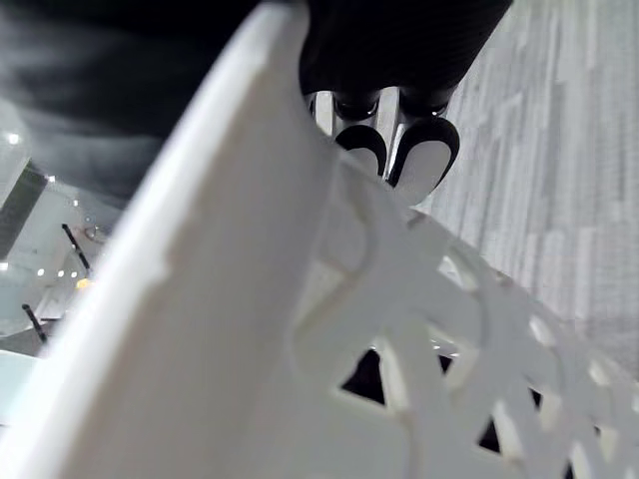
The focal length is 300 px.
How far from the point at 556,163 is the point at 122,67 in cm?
87.0

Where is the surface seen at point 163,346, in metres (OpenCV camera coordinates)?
(-0.021, 0.013, 0.042)

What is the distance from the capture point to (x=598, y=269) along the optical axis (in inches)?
21.37

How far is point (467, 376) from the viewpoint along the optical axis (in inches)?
2.41

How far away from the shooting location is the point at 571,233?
0.60m

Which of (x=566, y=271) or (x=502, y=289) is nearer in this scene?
(x=502, y=289)

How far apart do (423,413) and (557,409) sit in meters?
0.05

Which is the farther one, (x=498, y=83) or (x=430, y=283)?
(x=498, y=83)

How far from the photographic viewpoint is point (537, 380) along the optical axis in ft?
0.24

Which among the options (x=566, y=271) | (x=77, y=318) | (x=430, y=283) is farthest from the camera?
(x=566, y=271)

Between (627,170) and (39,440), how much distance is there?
32.52 inches

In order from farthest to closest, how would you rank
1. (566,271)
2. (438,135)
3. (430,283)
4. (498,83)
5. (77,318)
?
(498,83), (566,271), (438,135), (430,283), (77,318)

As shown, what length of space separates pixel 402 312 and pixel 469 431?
2.6 cm

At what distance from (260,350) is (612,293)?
70.8 centimetres

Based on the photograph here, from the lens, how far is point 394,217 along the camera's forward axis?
0.215 feet

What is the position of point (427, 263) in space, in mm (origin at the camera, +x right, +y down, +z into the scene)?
(25, 3, 66)

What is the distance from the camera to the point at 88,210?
60mm

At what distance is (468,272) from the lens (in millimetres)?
71

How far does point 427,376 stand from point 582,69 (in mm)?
983

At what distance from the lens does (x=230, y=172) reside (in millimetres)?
46

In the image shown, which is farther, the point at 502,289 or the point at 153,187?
the point at 502,289

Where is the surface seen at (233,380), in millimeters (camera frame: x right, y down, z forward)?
(-12, 20, 45)

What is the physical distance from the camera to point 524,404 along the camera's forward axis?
66 mm
